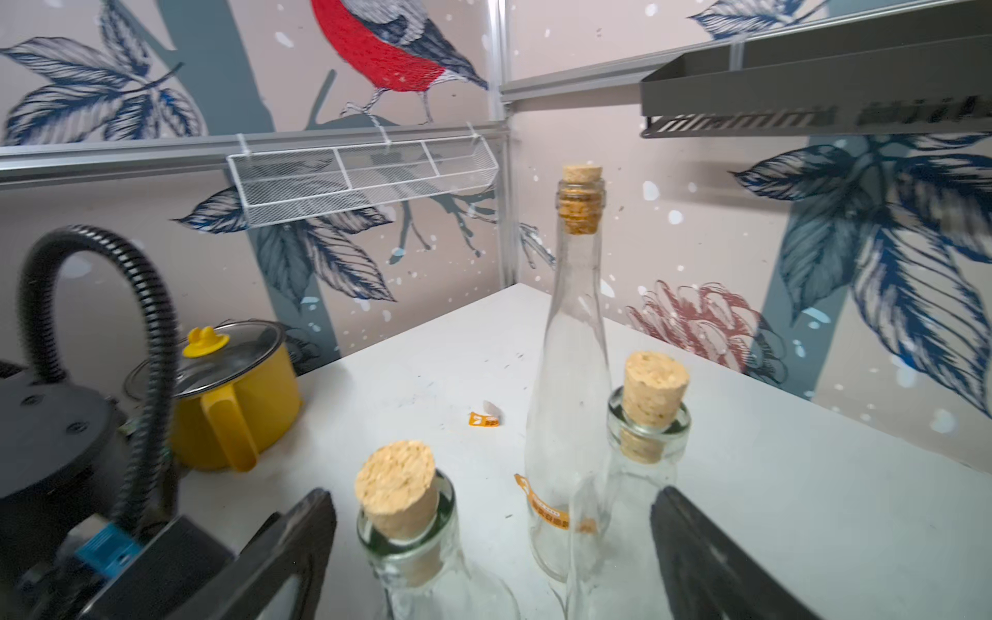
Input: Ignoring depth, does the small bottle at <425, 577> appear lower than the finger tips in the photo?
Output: yes
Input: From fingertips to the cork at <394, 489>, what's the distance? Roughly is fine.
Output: 3 centimetres
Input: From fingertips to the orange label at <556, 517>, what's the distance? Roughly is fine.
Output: 22 centimetres
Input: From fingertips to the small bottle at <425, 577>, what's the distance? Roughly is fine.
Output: 3 centimetres
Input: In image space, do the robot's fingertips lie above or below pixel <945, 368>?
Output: below
